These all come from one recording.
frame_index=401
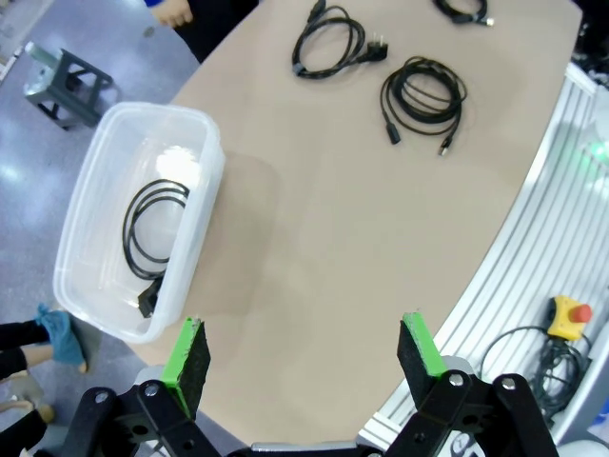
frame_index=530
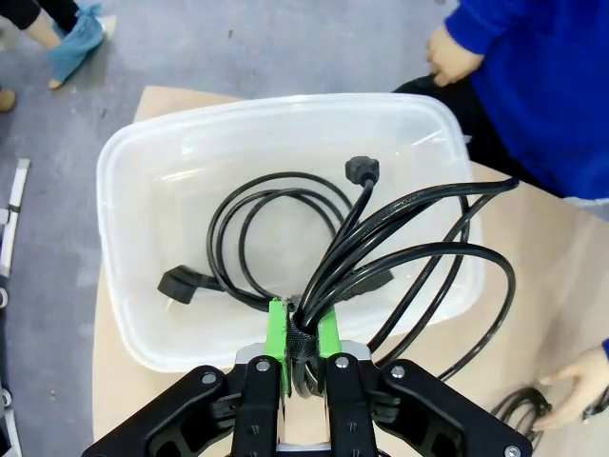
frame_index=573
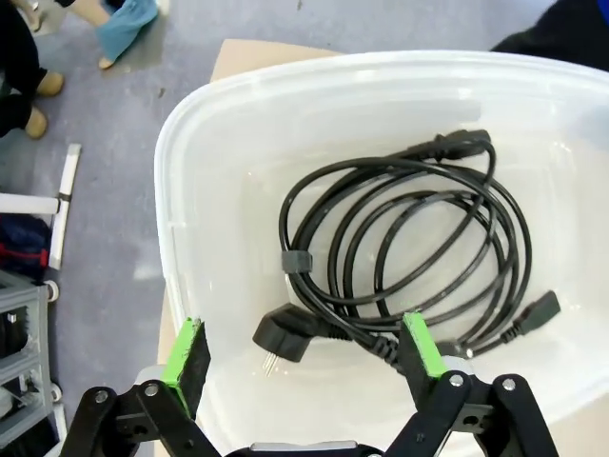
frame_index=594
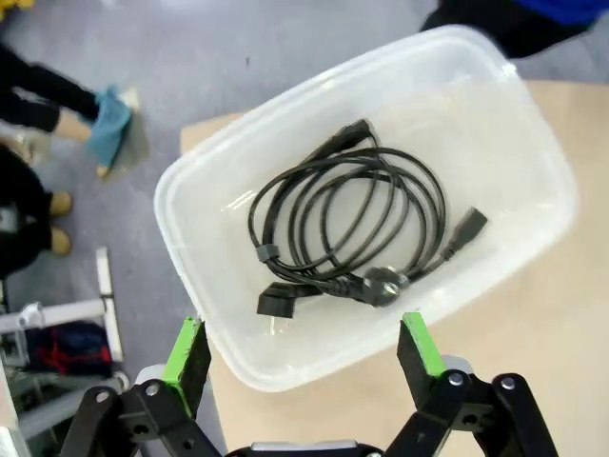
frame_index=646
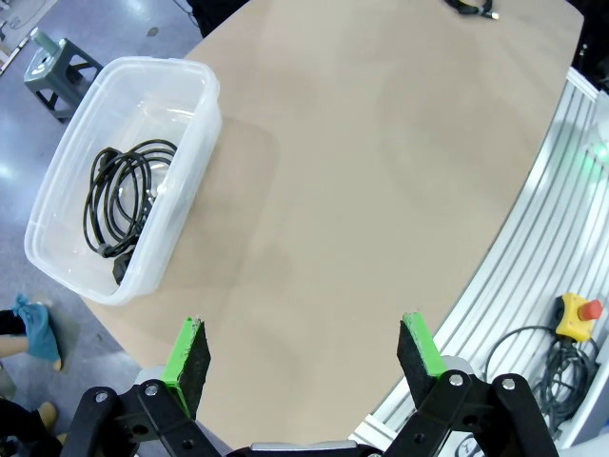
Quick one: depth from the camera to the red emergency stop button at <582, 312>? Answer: 0.477 m
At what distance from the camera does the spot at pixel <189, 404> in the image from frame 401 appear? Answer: 0.105 m
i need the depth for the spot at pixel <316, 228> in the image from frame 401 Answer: 0.521 m
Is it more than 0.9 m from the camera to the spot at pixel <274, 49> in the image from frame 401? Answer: no
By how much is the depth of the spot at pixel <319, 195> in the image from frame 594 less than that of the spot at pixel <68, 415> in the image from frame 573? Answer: 0.820 m
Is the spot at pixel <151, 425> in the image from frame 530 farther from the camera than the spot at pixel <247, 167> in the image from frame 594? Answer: no
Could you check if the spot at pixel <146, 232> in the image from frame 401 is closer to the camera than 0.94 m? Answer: yes
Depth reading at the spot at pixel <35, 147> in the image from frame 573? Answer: 1.168 m
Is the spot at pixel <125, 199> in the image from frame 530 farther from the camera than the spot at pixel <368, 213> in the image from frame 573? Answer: yes
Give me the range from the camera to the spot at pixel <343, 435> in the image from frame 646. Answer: 0.409 m
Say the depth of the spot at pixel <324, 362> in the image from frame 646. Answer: 0.431 m
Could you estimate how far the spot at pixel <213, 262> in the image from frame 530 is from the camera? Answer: 0.336 m
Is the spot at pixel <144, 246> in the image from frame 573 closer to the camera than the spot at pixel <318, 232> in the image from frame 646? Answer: no
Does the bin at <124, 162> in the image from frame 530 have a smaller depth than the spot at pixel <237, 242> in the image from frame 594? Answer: yes
